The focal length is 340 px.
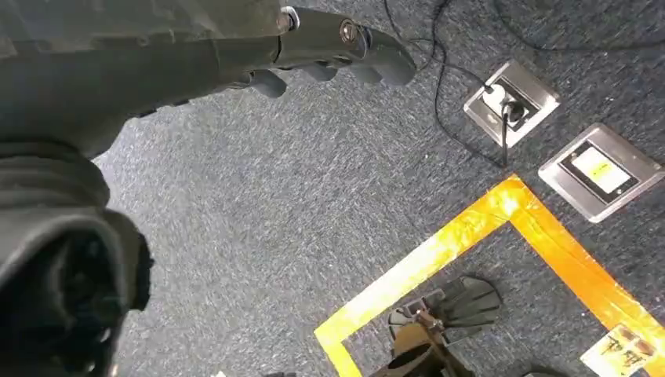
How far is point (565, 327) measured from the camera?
539mm

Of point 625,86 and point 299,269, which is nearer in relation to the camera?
point 625,86

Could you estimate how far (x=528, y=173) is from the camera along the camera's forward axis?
576 mm

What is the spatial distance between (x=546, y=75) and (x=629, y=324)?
40.9 cm

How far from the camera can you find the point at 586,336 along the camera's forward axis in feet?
1.718

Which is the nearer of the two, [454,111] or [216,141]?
[454,111]

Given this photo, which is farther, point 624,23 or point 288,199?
point 288,199

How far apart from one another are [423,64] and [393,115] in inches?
4.70

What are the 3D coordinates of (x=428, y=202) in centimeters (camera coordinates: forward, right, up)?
(67.2, 18.1, -2.4)

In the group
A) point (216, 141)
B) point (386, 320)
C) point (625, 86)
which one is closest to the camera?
point (625, 86)

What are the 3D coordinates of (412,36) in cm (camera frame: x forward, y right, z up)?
(69.9, 15.6, 32.0)

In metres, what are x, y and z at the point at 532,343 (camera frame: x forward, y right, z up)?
(0.562, 0.330, -0.260)

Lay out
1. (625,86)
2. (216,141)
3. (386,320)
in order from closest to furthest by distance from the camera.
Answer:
(625,86) < (386,320) < (216,141)

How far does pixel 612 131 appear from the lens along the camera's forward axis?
51.1 centimetres

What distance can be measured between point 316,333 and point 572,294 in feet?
1.805

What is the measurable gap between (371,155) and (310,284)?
13.94 inches

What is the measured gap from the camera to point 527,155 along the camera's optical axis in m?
0.577

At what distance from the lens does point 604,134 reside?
51.6 cm

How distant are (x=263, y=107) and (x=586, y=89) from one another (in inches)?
28.75

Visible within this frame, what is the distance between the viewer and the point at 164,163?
47.31 inches

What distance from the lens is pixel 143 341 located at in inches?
49.32

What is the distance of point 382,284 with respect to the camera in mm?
724

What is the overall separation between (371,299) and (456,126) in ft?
1.339
